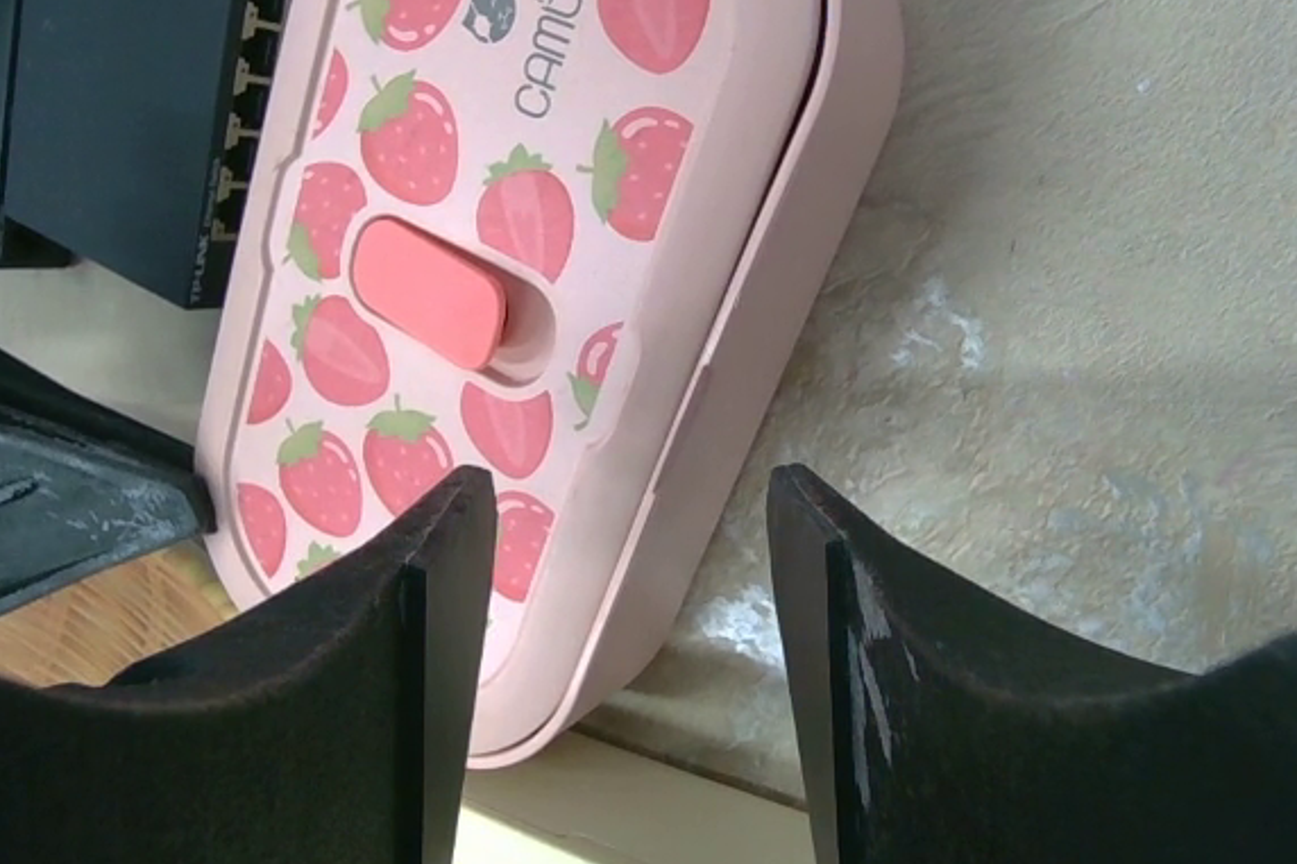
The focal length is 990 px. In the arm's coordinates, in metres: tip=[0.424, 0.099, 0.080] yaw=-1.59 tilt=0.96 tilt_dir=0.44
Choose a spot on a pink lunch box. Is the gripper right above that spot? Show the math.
Pink lunch box: at (588, 75)
Going straight down, the gripper lands at: (803, 469)
Error right in the picture ≈ -0.011 m
Error up in the picture ≈ 0.069 m
Picture right, in the arm's axes = (cos(yaw), sin(yaw)) = (cos(-1.59), sin(-1.59)) = (-0.019, -1.000)
Picture up, in the arm's axes = (-sin(yaw), cos(yaw)) = (1.000, -0.019)
Move = error right × picture right + error up × picture up = -0.011 × (-0.019, -1.000) + 0.069 × (1.000, -0.019) = (0.069, 0.010) m
Goal = tip + move = (0.424, 0.099) + (0.069, 0.010) = (0.493, 0.109) m
Distance to move = √(0.069² + 0.010²) = 0.070 m
Lined up (within 0.02 m)? 0.070 ≥ 0.02, so no
